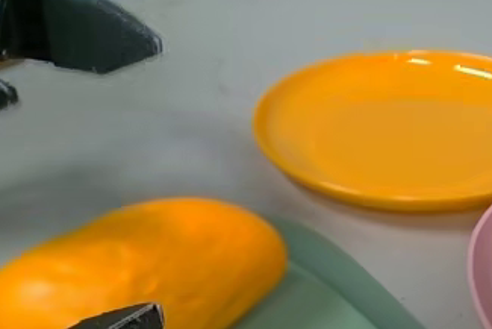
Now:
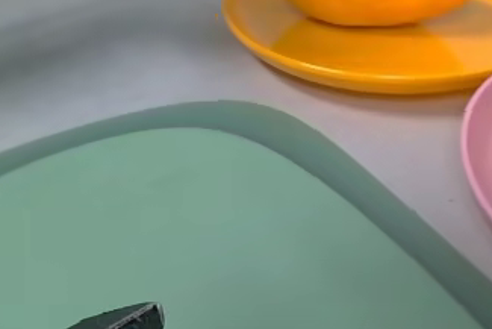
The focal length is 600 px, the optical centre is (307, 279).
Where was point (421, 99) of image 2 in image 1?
[434, 215]
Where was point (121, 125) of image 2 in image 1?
hidden
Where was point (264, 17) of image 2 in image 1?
[291, 134]
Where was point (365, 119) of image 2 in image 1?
[381, 233]
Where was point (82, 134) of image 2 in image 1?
hidden
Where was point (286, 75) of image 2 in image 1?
[310, 189]
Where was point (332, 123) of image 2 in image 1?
[350, 237]
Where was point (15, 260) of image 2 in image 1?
out of view
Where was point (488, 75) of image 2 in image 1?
out of view
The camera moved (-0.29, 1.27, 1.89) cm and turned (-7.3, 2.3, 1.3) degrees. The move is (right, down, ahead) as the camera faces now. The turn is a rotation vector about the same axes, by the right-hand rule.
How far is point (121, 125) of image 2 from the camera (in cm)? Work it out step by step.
In image 1: hidden, so can't triangulate
Depth by eye ≈ 28.2 cm
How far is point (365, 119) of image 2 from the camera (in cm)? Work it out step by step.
In image 1: (381, 233)
Lens distortion: small
Without the rotation = (381, 233) rotated by (7.3, -2.3, -1.3) degrees = (356, 154)
Shift in y = 154 - 119 = 35 px
Pixels from centre = 154 - 279 = -125 px
Depth = (focal length * move down - pixels from centre * move ahead) / shift = (600 * 1.27 - (-125) * 1.89) / 35 = (762 - (-236.25)) / 35 = 998.25 / 35 = 28.5 cm
